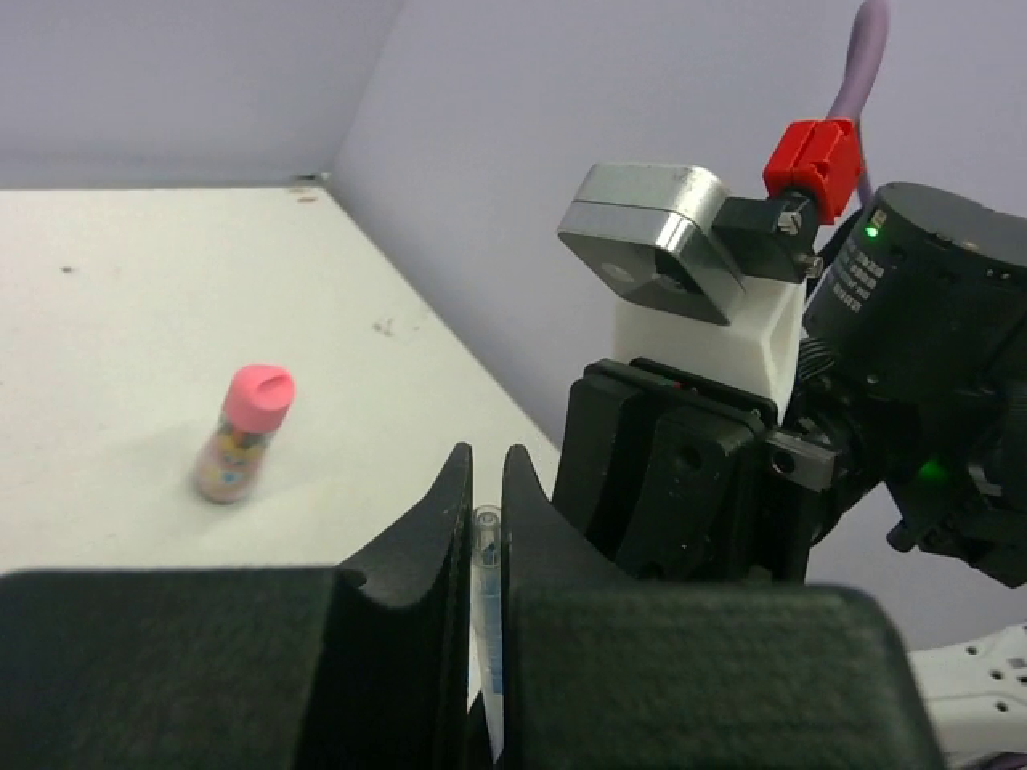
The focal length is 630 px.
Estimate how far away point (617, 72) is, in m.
0.659
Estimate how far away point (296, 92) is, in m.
0.768
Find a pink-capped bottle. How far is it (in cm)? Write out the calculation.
Location: (262, 392)
Edge pixels: (220, 422), (268, 444)
Size in pixels = √((268 - 220)² + (444 - 422)²) = 53 px
Physical size ≈ 3.6 cm
Distance = focal length × physical size / size in pixels = 630 × 3.6 / 53 = 42.8 cm
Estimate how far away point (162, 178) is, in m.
0.717
